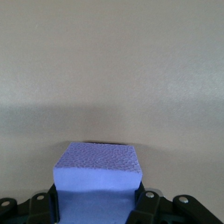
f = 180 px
How far back from the lens is the purple cube near (96, 179)?
1. 188 millimetres 2. 116 millimetres
2
Tell me the distance between pixel (81, 202) and the purple cube near (96, 179).
1. 39 millimetres 2. 19 millimetres 3. 79 millimetres
2
Where along the depth axis is pixel (74, 56), counting from the camera?
1. 40 millimetres 2. 87 millimetres 3. 18 millimetres 4. 189 millimetres
4
How far away from the viewer does pixel (55, 142) sit?
1. 412 millimetres 2. 881 millimetres 3. 192 millimetres 4. 90 millimetres
3
From where the camera is, is pixel (98, 124) the more distant one compared to pixel (81, 202)?
1. No 2. Yes
2
I'd like the distance from the camera to pixel (148, 12).
1. 114 millimetres 2. 295 millimetres 3. 184 millimetres 4. 71 millimetres
3
Guess how far pixel (58, 138) is from the lens.
1. 118 millimetres 2. 192 millimetres
2
